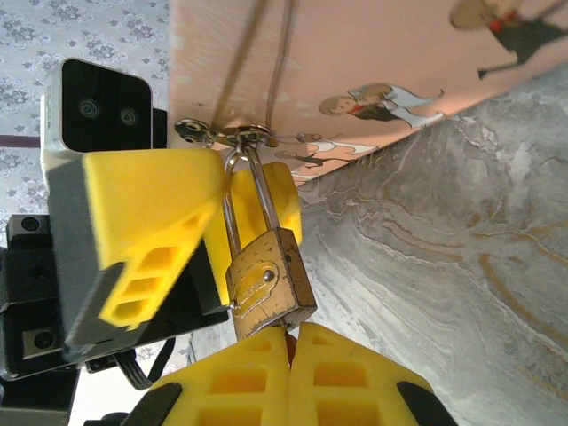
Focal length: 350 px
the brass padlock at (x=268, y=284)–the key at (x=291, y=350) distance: 0.9 in
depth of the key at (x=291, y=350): 3.1 in
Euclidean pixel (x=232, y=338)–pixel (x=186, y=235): 11.9 in
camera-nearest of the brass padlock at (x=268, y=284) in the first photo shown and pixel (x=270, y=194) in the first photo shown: the brass padlock at (x=268, y=284) in the first photo shown
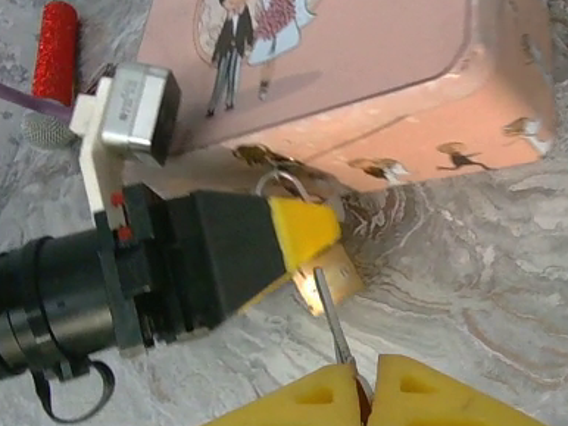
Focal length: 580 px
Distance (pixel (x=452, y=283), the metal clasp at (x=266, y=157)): 4.2 in
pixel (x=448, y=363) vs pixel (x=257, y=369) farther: pixel (x=257, y=369)
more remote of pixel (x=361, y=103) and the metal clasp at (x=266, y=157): the metal clasp at (x=266, y=157)
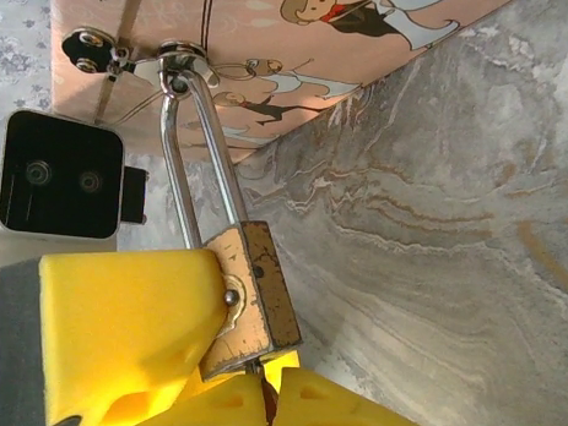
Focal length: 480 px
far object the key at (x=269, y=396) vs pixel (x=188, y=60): pixel (x=188, y=60)
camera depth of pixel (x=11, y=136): 5.9 in
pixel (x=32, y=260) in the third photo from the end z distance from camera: 5.0 in
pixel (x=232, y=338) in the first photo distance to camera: 14.6 in
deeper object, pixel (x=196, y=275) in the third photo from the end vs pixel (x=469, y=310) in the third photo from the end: pixel (x=196, y=275) in the third photo from the end
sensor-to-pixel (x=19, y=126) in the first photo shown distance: 24.3 in
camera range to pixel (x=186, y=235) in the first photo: 3.8 in
